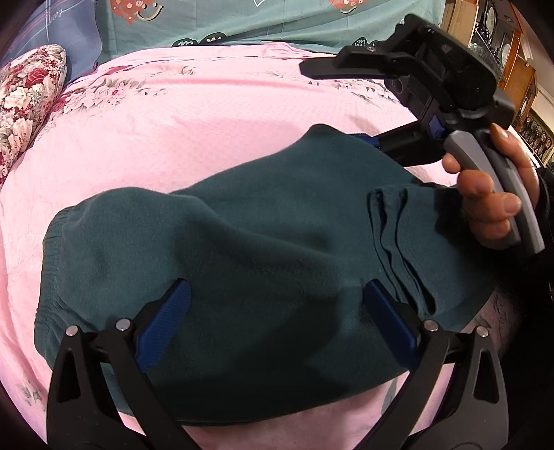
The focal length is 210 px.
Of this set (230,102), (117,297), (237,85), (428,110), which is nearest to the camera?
(117,297)

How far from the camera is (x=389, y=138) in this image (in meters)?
0.15

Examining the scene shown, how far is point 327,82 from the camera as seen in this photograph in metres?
0.36

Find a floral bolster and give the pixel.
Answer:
[24,100]

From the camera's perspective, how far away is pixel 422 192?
14.8cm

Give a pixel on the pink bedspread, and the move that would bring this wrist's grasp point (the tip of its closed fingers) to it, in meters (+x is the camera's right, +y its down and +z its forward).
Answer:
(194,125), offset (-0.093, -0.143, 0.083)

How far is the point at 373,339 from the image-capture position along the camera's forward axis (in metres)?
0.10

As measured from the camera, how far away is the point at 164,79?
0.937ft

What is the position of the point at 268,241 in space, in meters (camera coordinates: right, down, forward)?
(-0.004, 0.011, 0.113)

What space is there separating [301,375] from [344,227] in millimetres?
93

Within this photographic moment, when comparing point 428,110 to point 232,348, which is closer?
point 232,348

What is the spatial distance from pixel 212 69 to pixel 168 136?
0.23 metres

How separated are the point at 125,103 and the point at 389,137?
0.36 m

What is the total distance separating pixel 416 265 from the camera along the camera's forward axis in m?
0.13

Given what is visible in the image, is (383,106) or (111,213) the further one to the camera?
(383,106)

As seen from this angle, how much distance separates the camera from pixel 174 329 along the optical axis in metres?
0.08

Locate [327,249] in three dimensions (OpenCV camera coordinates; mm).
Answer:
(30, 18, 123)

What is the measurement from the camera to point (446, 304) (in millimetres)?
110

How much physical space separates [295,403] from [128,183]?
205 millimetres
